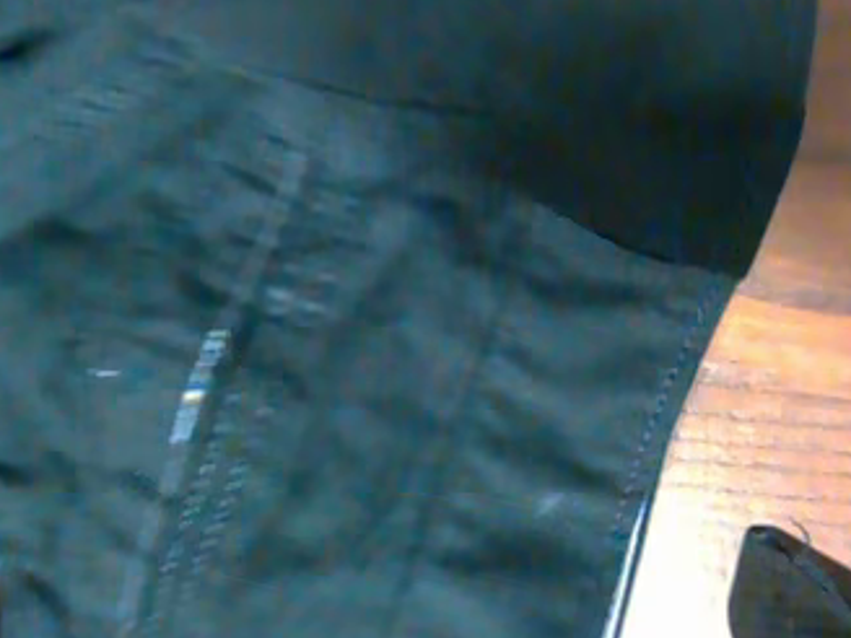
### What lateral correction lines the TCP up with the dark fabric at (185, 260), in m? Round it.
left 0.04 m

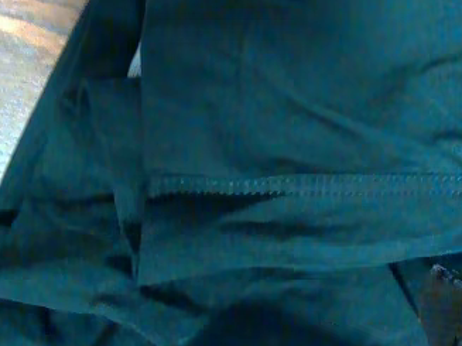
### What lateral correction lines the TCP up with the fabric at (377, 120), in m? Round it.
right 0.09 m

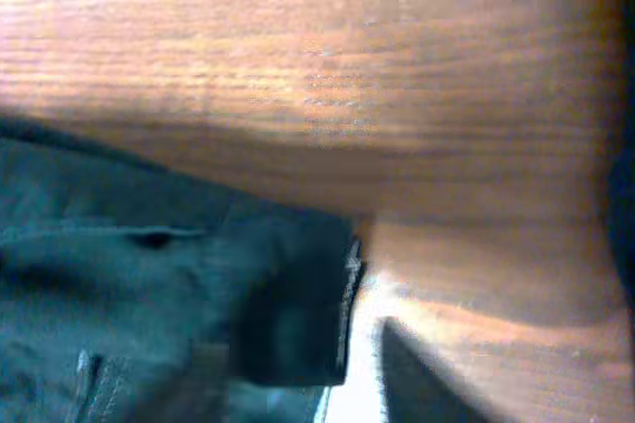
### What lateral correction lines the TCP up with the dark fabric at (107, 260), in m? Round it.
left 0.08 m

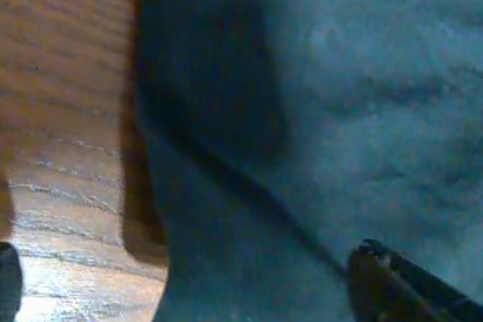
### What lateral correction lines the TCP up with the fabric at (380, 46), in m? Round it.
right 0.06 m

